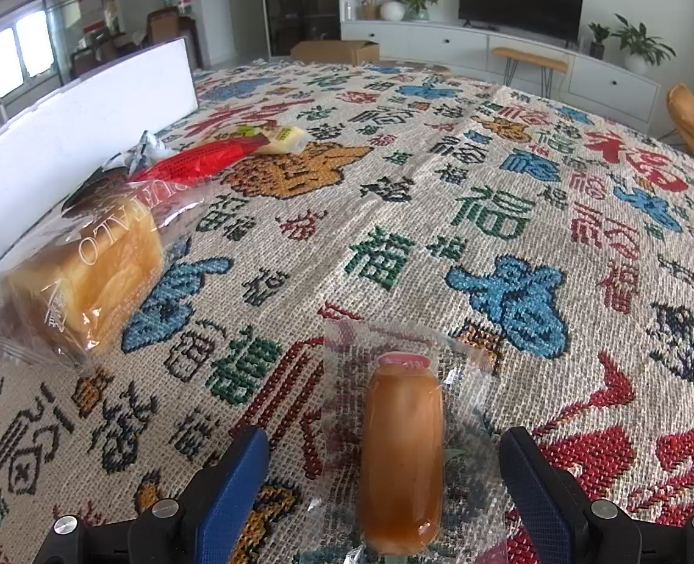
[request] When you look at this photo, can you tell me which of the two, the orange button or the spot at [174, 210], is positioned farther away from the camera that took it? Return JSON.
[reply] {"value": null}
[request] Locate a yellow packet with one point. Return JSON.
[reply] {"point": [282, 141]}
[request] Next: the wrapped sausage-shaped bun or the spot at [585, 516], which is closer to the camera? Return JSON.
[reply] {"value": "spot at [585, 516]"}
